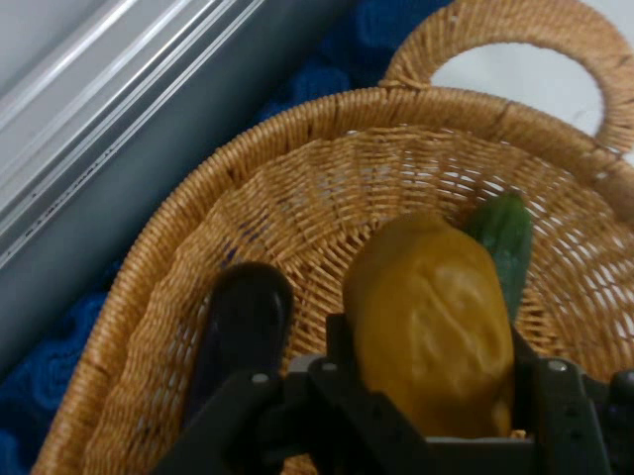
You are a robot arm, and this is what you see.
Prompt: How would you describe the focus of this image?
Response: The image is somewhat soft and slightly blurry overall.

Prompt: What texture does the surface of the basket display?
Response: A woven wicker texture

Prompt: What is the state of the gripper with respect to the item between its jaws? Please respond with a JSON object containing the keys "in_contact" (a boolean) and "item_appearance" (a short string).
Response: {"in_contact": true, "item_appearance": "rounded yellow-brown object"}

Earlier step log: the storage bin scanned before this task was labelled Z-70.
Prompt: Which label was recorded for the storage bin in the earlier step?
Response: Z-70

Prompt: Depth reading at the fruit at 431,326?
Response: 147 millimeters

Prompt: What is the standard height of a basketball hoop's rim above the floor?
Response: 10 feet (about 3.05 metres)

